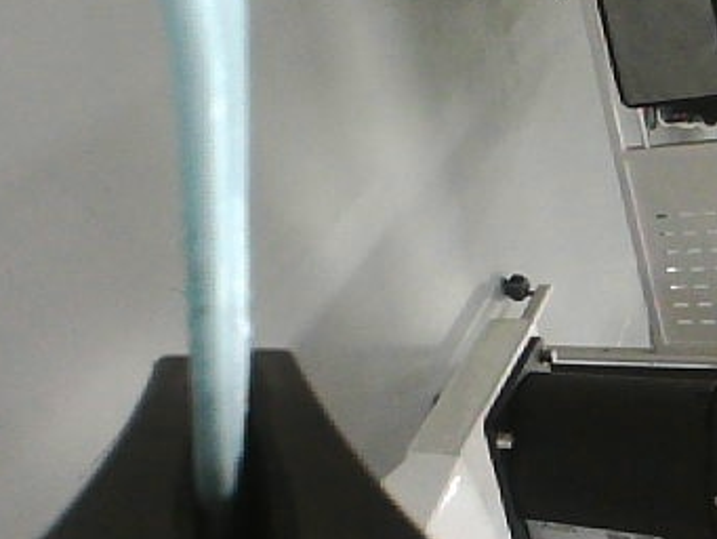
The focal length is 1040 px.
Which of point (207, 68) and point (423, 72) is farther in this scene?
point (423, 72)

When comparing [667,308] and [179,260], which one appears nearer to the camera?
[179,260]

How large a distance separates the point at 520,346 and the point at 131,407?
3.048ft

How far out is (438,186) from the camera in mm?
2216

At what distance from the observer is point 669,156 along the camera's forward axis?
208.2 centimetres

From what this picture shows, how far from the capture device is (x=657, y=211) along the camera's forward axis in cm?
214.8

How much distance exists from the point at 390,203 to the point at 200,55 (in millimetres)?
1943

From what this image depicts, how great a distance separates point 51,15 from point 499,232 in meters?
1.41

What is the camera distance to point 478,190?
238.6cm

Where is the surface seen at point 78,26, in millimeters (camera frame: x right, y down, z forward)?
(-366, -318, 1312)

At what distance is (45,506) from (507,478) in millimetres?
907

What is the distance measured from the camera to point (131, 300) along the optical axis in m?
1.40

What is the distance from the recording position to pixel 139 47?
141.5cm

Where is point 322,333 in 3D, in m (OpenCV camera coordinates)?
(-0.063, 0.111, 1.807)

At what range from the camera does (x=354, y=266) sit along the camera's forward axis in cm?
190.1

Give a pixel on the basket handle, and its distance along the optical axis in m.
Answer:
(192, 81), 0.090 m

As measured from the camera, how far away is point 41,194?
124.4 centimetres

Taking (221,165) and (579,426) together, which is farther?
(579,426)
